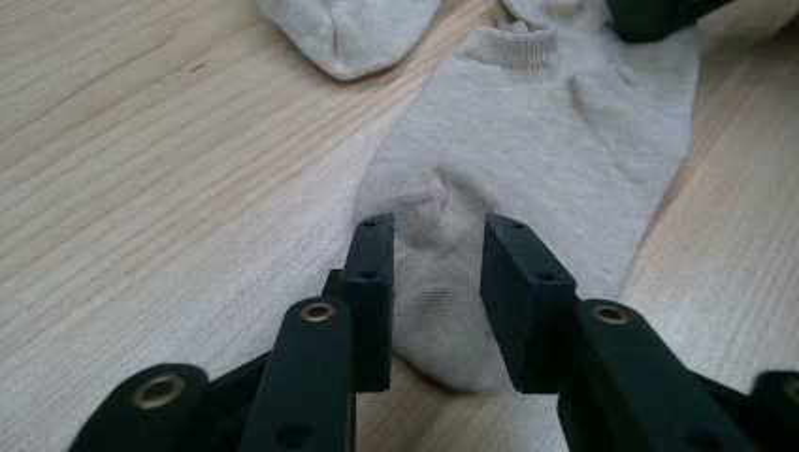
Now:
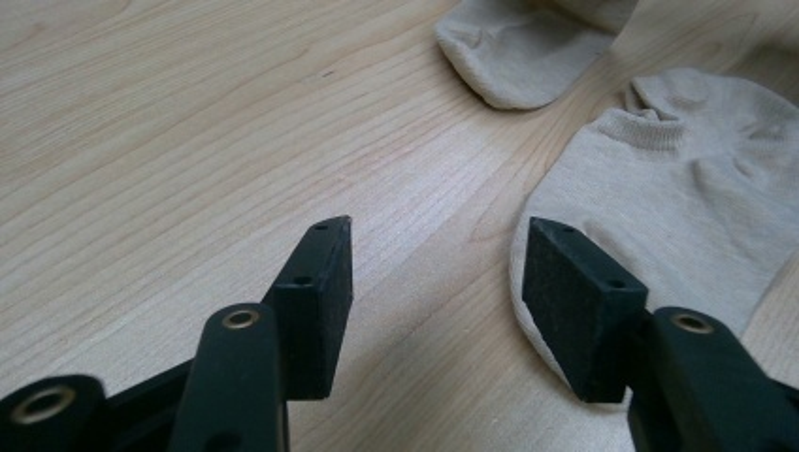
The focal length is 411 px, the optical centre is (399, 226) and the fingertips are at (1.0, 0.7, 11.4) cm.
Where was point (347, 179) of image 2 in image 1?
[213, 219]
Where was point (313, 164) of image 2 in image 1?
[168, 200]
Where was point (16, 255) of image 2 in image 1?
out of view
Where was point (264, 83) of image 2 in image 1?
[110, 88]
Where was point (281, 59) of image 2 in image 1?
[135, 51]
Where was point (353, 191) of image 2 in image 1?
[220, 235]
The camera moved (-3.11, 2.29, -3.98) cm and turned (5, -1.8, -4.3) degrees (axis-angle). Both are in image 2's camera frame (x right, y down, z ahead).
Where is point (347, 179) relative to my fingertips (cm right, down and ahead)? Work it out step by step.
Match in image 1: (213, 219)
Lens distortion: small
Without the rotation = (213, 219) rotated by (-5, 1.8, 4.3) degrees = (228, 241)
Shift in x = 228 - 347 = -119 px
Pixels from centre = 228 - 399 = -171 px
Depth = (focal length · move right - pixels from centre · move ahead) / shift = (411 · (-3.11) - (-171) · (-3.98)) / (-119) = (-1278.21 - 680.58) / (-119) = -1958.79 / (-119) = 16.5 cm
Right of the camera = (x - centre x) · depth / focal length = (347 - 399) · 16.5 / 411 = -2.1 cm
Down from the camera = (y - centre y) · depth / focal length = (179 - 226) · 16.5 / 411 = -1.9 cm
Offset = (right, down, depth) - fingertips = (-2.1, -1.9, 16.5) - (1.0, 0.7, 11.4) = (-3.1, -2.6, 5.1) cm
Would the fingertips close on that exact spot? no
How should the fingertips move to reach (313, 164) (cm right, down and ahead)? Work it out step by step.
Match in image 1: (168, 200)
Lens distortion: small
Without the rotation = (168, 200) rotated by (-5, 1.8, 4.3) degrees = (187, 220)
Shift in x = 187 - 313 = -126 px
Pixels from centre = 187 - 399 = -212 px
Depth = (focal length · move right - pixels from centre · move ahead) / shift = (411 · (-3.11) - (-212) · (-3.98)) / (-126) = (-1278.21 - 843.76) / (-126) = -2121.97 / (-126) = 16.8 cm
Right of the camera = (x - centre x) · depth / focal length = (313 - 399) · 16.8 / 411 = -3.5 cm
Down from the camera = (y - centre y) · depth / focal length = (164 - 226) · 16.8 / 411 = -2.5 cm
Offset = (right, down, depth) - fingertips = (-3.5, -2.5, 16.8) - (1.0, 0.7, 11.4) = (-4.5, -3.2, 5.4) cm
Would the fingertips close on that exact spot? no
